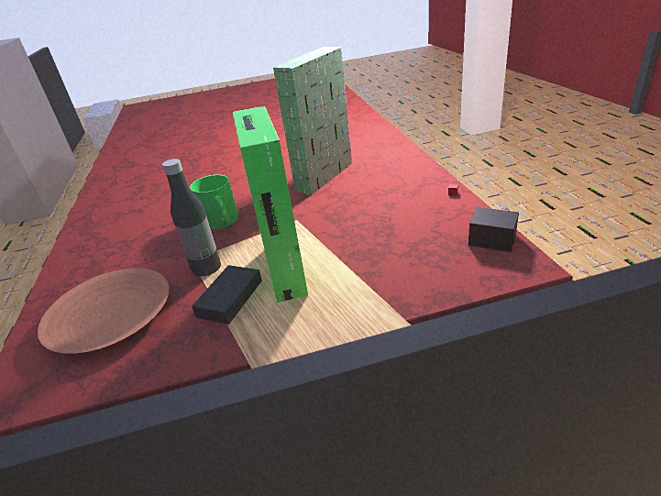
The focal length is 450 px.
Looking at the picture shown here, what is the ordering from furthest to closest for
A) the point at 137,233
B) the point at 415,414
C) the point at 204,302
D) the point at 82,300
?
the point at 137,233, the point at 82,300, the point at 204,302, the point at 415,414

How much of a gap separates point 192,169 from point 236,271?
0.633 m

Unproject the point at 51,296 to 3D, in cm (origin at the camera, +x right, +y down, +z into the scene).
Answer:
(-55.4, 9.6, 89.8)

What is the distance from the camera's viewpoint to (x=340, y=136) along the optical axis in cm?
117.4

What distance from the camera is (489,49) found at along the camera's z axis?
8.546ft

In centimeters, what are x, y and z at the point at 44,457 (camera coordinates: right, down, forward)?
(-14.2, 10.4, 22.5)

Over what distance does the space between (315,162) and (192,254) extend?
1.321 ft

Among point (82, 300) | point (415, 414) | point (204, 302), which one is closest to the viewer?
point (415, 414)

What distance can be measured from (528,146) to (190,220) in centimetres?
238.5

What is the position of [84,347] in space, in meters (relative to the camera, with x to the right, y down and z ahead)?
(-0.402, 0.163, 0.740)

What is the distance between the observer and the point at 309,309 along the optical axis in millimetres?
777

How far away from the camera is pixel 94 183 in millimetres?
1349

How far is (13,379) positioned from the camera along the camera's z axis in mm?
724

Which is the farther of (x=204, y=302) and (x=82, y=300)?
(x=82, y=300)

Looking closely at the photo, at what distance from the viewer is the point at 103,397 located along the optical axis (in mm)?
672

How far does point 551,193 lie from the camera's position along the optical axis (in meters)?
2.177

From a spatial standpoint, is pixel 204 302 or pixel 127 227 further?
pixel 127 227

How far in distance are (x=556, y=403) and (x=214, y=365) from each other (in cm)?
51.3

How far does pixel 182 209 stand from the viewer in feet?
2.663

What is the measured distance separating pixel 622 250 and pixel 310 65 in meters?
1.475

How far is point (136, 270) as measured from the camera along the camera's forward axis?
90.0 centimetres

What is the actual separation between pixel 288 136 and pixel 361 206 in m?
0.242
